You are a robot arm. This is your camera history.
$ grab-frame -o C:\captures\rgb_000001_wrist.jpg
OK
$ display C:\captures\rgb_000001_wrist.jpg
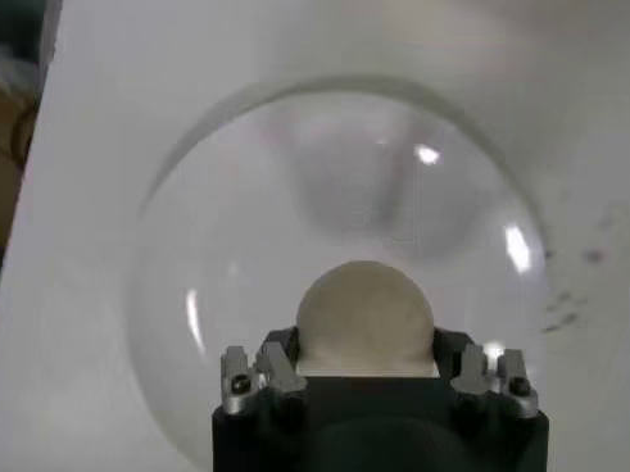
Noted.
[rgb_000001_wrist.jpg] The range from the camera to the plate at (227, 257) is 34 centimeters.
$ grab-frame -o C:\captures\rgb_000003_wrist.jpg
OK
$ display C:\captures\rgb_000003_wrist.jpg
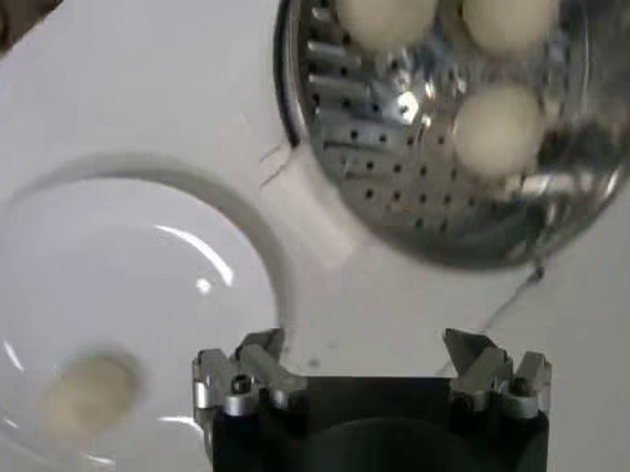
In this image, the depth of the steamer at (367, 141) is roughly 35 centimeters.
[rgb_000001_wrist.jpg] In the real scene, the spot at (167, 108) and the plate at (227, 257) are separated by 12 centimeters, point to point.
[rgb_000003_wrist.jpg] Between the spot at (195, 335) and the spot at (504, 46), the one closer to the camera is the spot at (504, 46).
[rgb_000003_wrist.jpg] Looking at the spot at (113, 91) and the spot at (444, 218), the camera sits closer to the spot at (444, 218).
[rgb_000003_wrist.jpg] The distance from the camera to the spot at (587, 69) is 36 centimeters.
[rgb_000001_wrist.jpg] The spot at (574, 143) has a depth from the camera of 34 centimeters.
